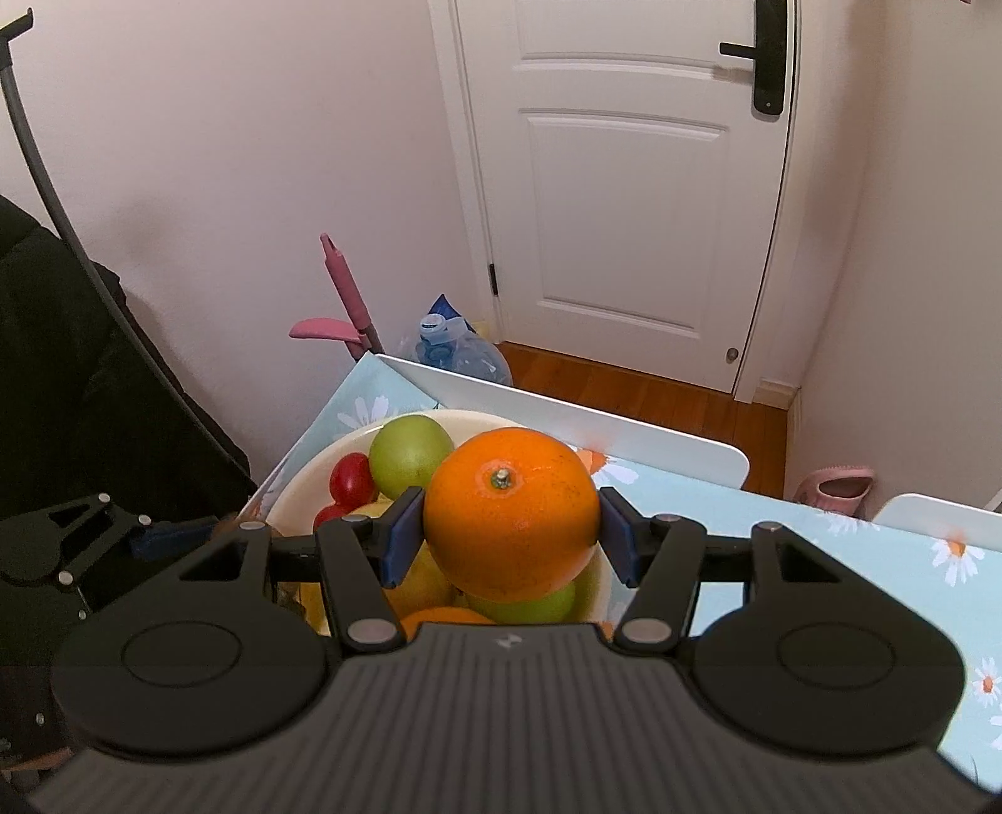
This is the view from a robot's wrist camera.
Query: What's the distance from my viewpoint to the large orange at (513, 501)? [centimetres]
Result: approximately 11.6 centimetres
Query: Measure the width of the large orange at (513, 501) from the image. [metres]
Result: approximately 0.048 metres
